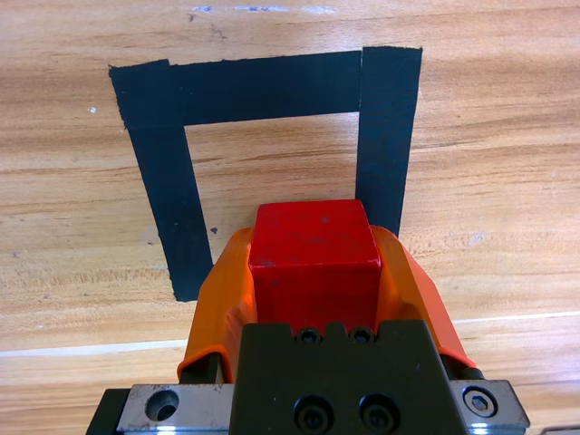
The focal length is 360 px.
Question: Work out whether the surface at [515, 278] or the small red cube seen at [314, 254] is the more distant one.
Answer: The surface at [515, 278]

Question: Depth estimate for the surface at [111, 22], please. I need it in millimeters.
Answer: Roughly 108 millimeters

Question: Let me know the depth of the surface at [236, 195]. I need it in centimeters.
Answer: Roughly 14.1 centimeters

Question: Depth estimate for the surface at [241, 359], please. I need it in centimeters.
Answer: Roughly 7.0 centimeters

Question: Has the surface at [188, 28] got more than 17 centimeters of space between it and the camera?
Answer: No

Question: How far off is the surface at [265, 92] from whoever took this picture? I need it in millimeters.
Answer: Roughly 121 millimeters

